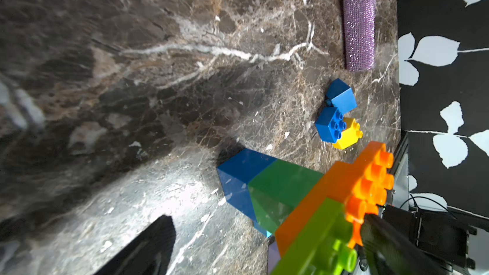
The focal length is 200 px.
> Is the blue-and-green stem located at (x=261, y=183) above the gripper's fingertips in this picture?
yes
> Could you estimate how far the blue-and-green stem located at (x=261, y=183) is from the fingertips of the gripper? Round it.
3 cm
